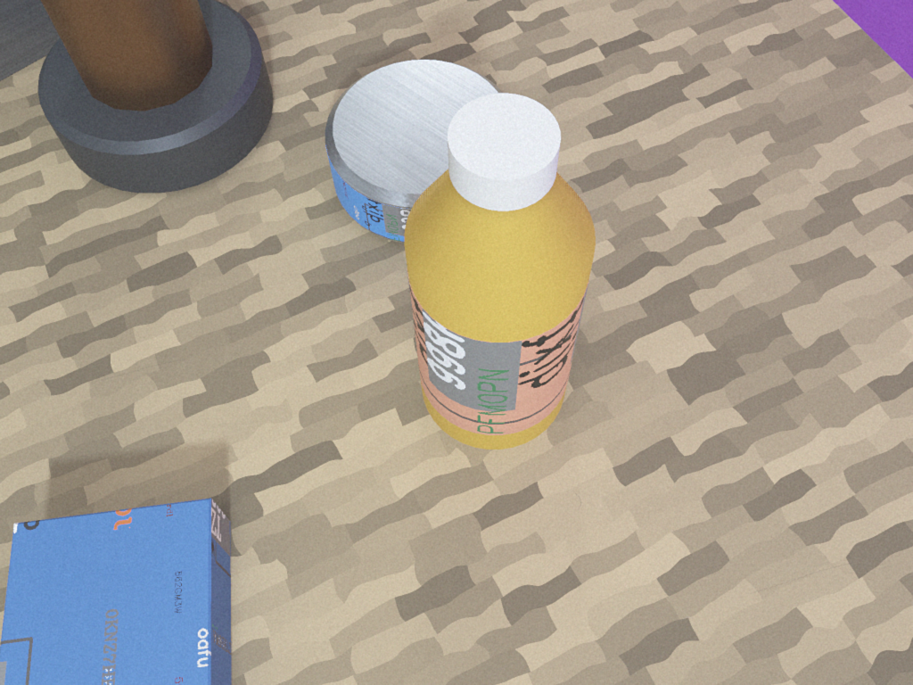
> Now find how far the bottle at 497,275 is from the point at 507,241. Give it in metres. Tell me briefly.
Best guess: 0.011 metres.
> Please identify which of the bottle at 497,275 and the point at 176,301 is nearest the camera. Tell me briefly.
The bottle at 497,275 is closer.
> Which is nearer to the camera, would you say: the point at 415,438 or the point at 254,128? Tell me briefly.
It's the point at 415,438.
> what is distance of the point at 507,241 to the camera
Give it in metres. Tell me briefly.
It's about 0.248 metres away.
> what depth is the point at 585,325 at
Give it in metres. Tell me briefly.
It's 0.379 metres away.
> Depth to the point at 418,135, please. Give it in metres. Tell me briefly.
Roughly 0.385 metres from the viewpoint.
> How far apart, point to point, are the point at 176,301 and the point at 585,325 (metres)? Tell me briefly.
Around 0.178 metres, point to point.
